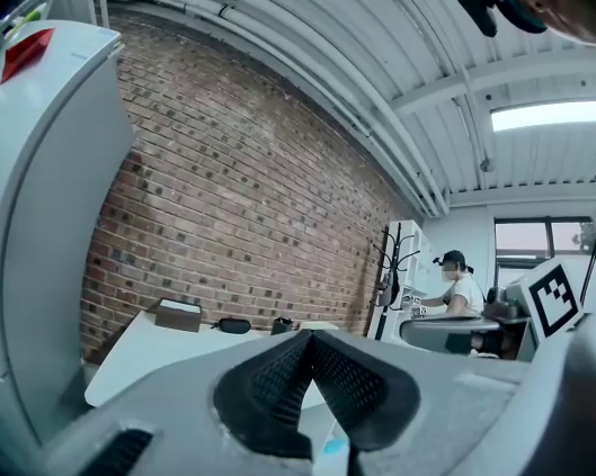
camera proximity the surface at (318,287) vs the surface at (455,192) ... the surface at (318,287)
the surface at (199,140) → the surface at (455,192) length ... 11.4 ft
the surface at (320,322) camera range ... 3.9 ft
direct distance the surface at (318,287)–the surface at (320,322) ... 0.9 ft
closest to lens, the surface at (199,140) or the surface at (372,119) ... the surface at (199,140)
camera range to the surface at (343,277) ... 4.5 ft
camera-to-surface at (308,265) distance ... 3.8 ft
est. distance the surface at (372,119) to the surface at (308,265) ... 4.5 ft
